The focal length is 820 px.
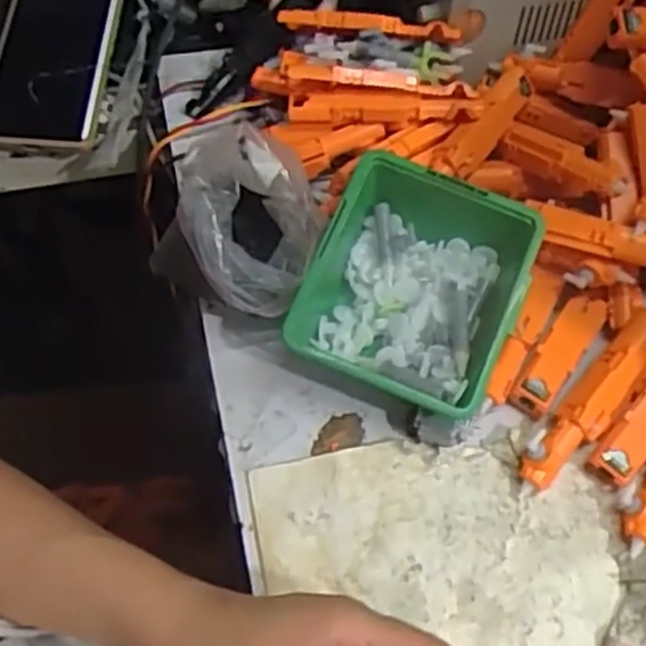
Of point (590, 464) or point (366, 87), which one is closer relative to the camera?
point (590, 464)

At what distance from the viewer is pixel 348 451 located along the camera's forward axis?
1.426 ft

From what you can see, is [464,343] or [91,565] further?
[464,343]

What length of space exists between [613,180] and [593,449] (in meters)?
0.148

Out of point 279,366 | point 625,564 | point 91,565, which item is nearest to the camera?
point 91,565

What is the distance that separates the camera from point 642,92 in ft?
1.602

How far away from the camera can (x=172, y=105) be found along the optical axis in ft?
1.772

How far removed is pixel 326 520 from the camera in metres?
0.421

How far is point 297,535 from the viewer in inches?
16.41

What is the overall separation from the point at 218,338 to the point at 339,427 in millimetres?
86

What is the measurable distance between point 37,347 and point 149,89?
0.595 meters

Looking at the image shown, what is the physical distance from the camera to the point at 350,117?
1.610 feet

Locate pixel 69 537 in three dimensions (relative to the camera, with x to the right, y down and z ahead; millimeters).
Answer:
(-117, 99, 387)

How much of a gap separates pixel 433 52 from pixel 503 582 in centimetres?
31.0

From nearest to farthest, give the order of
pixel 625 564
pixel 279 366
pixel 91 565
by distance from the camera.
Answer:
pixel 91 565 → pixel 625 564 → pixel 279 366

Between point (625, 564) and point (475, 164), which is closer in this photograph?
point (625, 564)

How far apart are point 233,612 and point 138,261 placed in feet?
2.249

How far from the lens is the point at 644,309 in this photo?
457 millimetres

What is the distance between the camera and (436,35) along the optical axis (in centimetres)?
49.4

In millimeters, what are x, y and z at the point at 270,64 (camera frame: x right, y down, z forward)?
(-34, -167, 520)

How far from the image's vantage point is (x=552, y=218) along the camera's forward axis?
1.465 feet

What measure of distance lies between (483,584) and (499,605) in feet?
0.040

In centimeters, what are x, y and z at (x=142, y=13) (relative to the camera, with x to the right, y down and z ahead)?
(-13.1, -22.5, 58.8)
